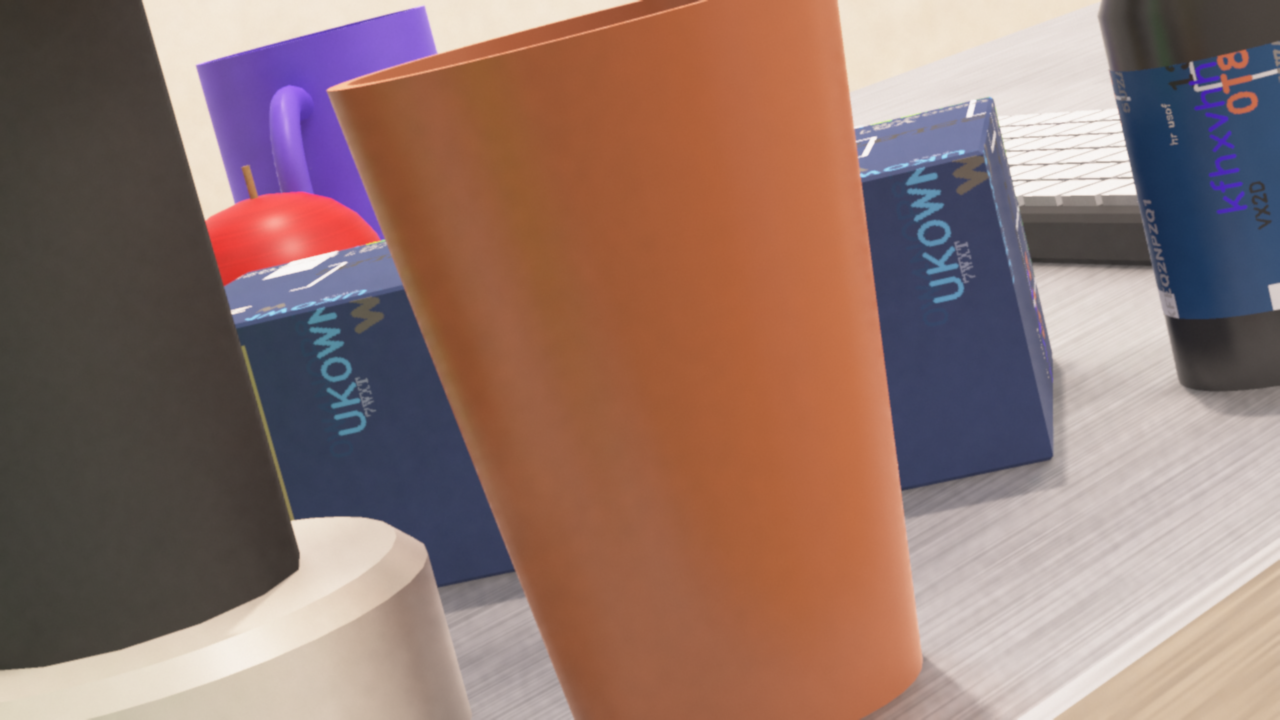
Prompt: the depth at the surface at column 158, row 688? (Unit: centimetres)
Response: 36.0 cm

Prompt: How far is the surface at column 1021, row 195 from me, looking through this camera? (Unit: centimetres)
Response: 72.6 cm

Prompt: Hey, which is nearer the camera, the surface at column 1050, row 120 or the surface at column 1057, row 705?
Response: The surface at column 1057, row 705

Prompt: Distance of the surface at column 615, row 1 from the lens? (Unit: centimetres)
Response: 347.9 cm

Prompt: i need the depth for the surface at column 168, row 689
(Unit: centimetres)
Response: 36.0 cm

